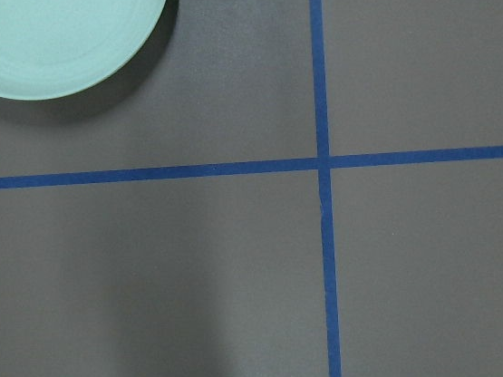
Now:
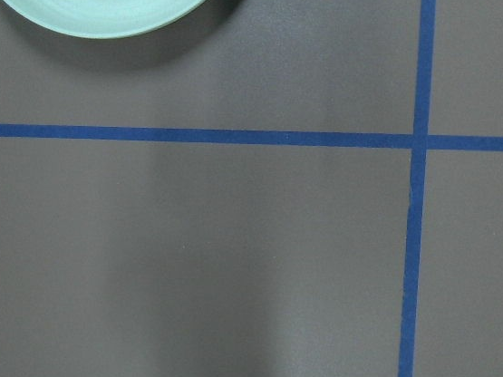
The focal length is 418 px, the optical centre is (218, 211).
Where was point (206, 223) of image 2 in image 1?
[151, 250]
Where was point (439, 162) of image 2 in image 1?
[341, 178]
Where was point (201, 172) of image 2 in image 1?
[142, 206]
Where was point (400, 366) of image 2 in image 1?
[329, 355]
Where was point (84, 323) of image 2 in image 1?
[50, 351]
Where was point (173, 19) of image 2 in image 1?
[103, 79]
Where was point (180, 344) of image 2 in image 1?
[139, 360]
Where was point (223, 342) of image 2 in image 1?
[176, 353]
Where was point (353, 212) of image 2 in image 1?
[276, 227]
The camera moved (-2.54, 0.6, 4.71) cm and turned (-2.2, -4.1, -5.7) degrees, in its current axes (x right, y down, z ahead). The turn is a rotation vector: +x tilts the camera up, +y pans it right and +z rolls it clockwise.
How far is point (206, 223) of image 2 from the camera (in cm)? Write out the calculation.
Match in image 1: (151, 250)
Lens distortion: small
Corrected for the turn = (151, 250) rotated by (2.2, 4.1, 5.7) degrees = (179, 228)
Shift in x = 179 − 206 = -27 px
Pixels from centre = 179 − 218 = -39 px
Depth = (focal length × move right − pixels from centre × move ahead) ÷ shift = (418 × (-2.54) − (-39) × 4.71) ÷ (-27) = (-1061.72 − (-183.69)) ÷ (-27) = -878.03 ÷ (-27) = 32.5 cm
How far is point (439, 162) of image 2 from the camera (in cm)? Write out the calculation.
Match in image 1: (341, 178)
Lens distortion: small
Corrected for the turn = (341, 178) rotated by (2.2, 4.1, 5.7) degrees = (378, 175)
Shift in x = 378 − 439 = -61 px
Pixels from centre = 378 − 218 = 160 px
Depth = (focal length × move right − pixels from centre × move ahead) ÷ shift = (418 × (-2.54) − 160 × 4.71) ÷ (-61) = (-1061.72 − 753.6) ÷ (-61) = -1815.32 ÷ (-61) = 29.8 cm
